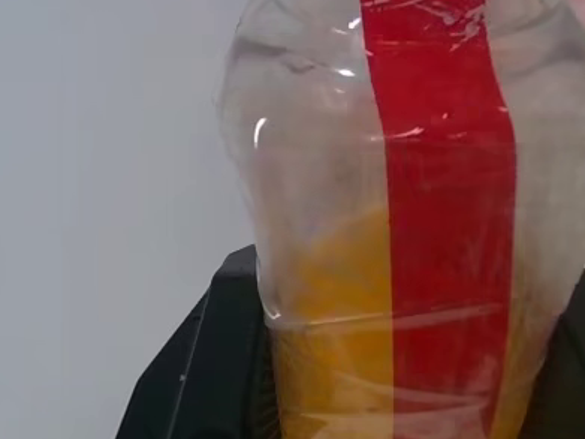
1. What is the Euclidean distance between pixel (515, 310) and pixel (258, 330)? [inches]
1.1 in.
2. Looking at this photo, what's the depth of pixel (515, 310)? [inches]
2.4 in.
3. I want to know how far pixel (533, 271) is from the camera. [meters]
0.061 m.
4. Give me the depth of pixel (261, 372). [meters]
0.065 m.
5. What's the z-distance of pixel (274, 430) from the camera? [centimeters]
7.1 cm.
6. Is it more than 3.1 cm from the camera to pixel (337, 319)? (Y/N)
Y.
